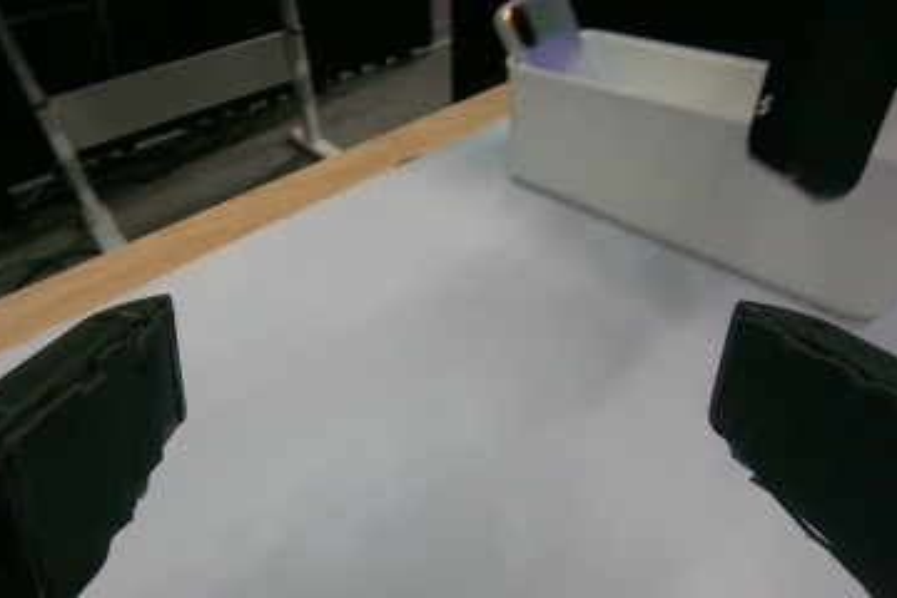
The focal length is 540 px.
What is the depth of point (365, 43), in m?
2.377
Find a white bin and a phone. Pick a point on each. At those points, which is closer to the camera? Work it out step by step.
White bin: at (629, 128), depth ≈ 34.1 cm
Phone: at (549, 46), depth ≈ 40.3 cm
Comparison: 34.1 < 40.3
Closer: white bin
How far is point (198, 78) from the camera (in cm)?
160.5
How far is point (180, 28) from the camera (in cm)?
170.6
